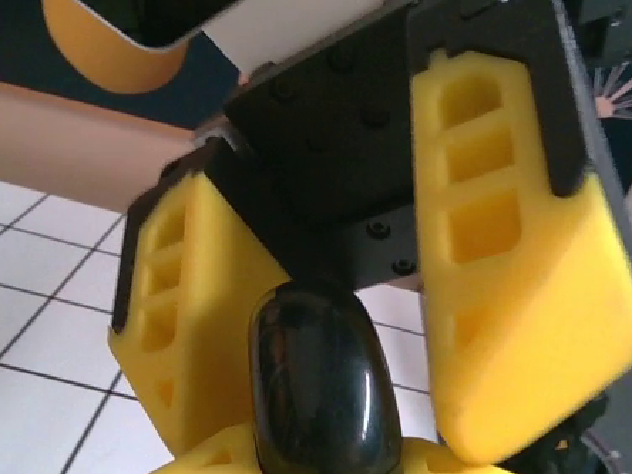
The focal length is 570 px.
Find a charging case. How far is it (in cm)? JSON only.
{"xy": [319, 403], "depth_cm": 7.1}
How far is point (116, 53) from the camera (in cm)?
68.9
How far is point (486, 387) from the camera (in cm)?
7.2
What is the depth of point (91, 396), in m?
0.472
